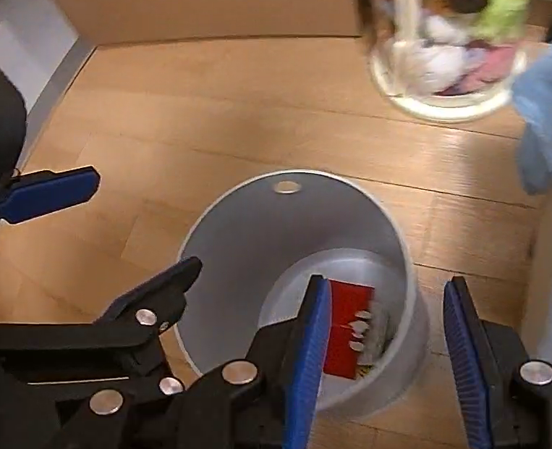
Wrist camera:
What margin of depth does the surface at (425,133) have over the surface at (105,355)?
0.578 meters
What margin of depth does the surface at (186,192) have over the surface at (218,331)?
0.324 meters
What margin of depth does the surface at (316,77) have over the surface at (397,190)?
0.143 meters
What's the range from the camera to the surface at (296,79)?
0.839 meters
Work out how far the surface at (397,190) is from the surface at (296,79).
0.320 meters
